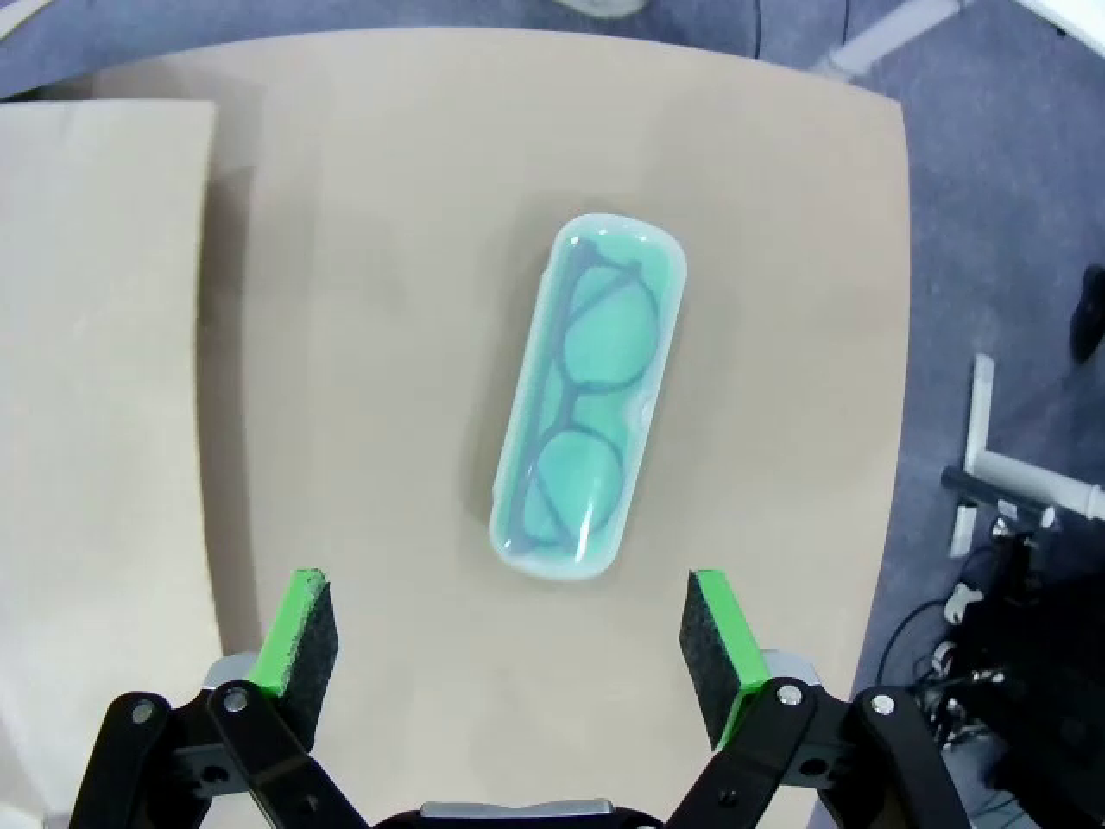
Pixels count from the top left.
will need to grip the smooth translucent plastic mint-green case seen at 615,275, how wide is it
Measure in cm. 6.1cm
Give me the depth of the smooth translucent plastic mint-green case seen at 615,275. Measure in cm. 26.6cm
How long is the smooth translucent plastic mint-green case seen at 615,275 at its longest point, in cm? 16.5cm
